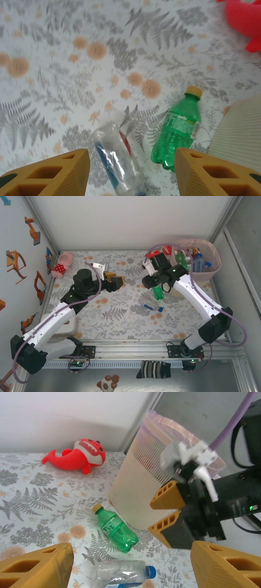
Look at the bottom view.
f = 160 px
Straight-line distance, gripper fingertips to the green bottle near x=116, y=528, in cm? I'd put it at 34.6 cm.
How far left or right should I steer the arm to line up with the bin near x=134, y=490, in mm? Close to 10 mm right.
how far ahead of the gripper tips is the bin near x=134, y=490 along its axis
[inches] Around 13.7 in to go.
